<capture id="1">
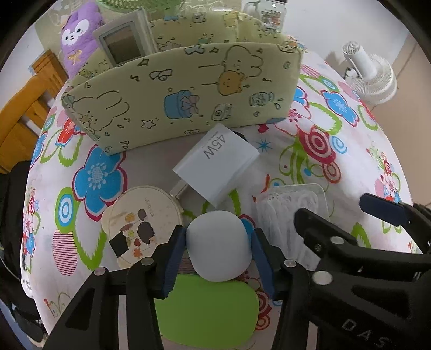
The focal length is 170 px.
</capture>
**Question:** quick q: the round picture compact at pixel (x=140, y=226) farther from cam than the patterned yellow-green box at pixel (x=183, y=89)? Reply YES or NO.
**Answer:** YES.

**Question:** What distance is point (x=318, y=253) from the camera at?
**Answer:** Around 7 cm.

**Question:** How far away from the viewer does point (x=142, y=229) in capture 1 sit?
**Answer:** Around 13 cm.

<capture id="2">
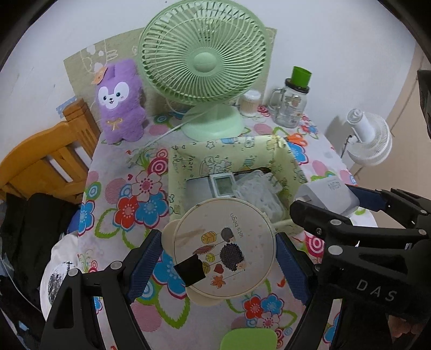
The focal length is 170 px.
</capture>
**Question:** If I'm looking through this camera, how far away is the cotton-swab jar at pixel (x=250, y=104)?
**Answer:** Around 43 cm.

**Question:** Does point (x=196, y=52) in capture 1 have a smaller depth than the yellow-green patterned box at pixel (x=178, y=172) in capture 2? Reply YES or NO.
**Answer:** YES.

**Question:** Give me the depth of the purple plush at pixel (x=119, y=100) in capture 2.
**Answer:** Around 30 cm.

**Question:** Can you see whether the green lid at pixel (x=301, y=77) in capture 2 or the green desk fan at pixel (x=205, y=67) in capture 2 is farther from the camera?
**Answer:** The green lid.

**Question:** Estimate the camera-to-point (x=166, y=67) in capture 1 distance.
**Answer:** Around 8 cm.

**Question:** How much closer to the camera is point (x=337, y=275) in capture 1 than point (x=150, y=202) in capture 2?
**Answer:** 26 cm.

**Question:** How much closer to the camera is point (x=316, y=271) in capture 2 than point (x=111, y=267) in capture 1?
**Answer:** 6 cm.

